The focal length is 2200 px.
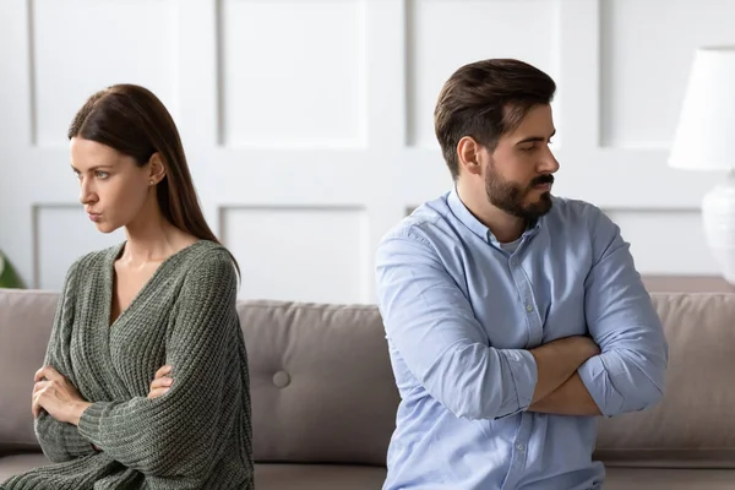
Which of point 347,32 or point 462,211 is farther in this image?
point 347,32

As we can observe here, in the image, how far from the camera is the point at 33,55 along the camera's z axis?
6.50 meters

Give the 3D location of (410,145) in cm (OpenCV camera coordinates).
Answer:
(12, -28, 625)

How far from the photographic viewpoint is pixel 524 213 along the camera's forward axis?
3.51 metres

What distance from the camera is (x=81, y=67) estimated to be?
6.46 meters

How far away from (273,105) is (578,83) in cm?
89

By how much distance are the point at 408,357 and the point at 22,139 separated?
10.7 ft

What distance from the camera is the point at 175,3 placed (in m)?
6.32

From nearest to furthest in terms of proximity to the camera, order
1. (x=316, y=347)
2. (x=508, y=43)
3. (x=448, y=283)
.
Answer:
1. (x=448, y=283)
2. (x=316, y=347)
3. (x=508, y=43)

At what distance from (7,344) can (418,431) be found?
126 centimetres

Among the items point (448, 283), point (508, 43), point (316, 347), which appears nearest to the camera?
point (448, 283)

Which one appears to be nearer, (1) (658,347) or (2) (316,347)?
(1) (658,347)

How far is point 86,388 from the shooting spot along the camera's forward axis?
3865 millimetres

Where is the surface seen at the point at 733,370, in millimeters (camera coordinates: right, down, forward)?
(712, 245, 4293)

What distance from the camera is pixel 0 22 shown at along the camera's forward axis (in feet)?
21.3

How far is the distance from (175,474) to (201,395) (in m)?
0.15

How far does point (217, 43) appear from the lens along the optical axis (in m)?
6.31

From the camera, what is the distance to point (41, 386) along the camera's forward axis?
12.8 ft

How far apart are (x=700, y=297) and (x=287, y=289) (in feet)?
7.22

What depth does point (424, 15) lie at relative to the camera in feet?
20.3

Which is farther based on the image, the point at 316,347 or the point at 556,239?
the point at 316,347

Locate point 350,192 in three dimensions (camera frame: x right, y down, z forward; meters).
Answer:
(-0.05, -0.15, 6.26)

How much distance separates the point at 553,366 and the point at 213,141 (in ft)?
10.1
